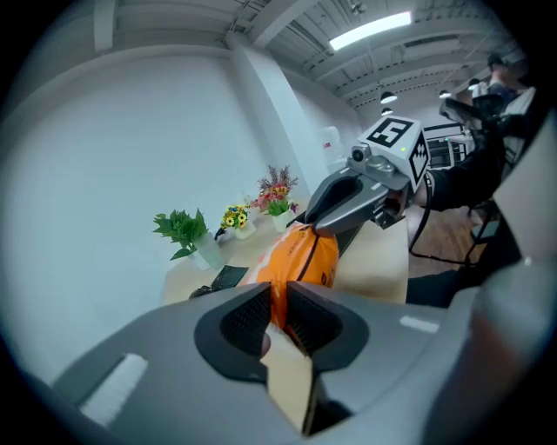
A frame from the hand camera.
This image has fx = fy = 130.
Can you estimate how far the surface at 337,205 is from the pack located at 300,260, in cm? ~8.2 cm
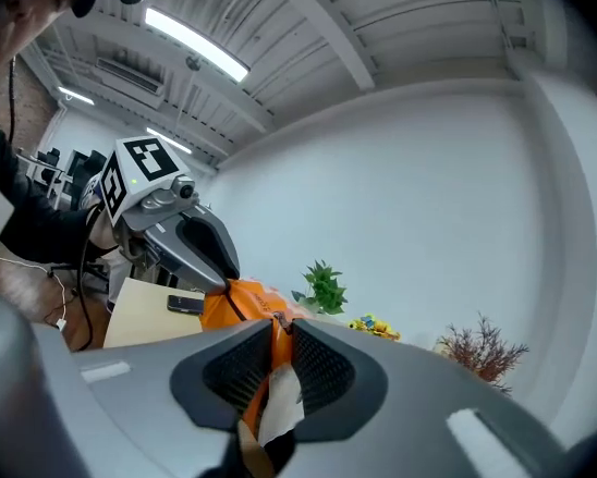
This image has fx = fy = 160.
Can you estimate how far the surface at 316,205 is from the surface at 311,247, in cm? ~36.2 cm
